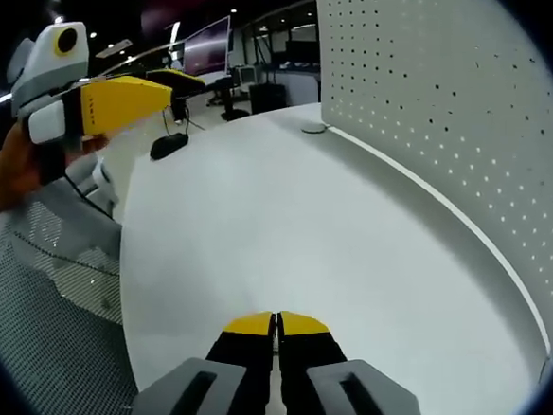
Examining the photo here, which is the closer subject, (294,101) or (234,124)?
(234,124)

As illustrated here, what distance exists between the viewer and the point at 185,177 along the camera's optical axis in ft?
1.005

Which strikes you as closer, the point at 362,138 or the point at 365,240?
the point at 365,240

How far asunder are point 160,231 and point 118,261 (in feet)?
0.249

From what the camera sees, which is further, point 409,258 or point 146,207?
point 146,207

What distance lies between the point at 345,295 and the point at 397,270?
0.060 meters

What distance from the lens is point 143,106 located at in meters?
0.064

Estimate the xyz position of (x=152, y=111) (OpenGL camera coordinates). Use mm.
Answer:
(-54, 43, -68)

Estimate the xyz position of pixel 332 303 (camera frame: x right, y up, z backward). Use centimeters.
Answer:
(4.6, -7.8, -14.5)

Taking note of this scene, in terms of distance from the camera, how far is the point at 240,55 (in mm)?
4497

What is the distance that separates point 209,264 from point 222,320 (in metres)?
0.059

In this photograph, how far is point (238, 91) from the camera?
4033 millimetres

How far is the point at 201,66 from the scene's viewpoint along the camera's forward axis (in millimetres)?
603

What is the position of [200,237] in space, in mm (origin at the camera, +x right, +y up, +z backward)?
(-84, -32, -209)

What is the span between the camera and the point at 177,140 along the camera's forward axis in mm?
398

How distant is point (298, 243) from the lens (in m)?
0.194

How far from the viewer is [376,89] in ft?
0.812

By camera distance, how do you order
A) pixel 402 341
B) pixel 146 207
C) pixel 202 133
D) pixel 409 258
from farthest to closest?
pixel 202 133, pixel 146 207, pixel 409 258, pixel 402 341

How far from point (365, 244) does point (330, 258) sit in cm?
4.1

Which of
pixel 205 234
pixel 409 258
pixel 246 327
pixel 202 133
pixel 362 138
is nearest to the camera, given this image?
pixel 246 327

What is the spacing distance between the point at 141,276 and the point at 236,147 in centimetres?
28.0

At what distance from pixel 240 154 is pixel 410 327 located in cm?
34.3

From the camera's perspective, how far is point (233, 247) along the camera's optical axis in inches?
7.69
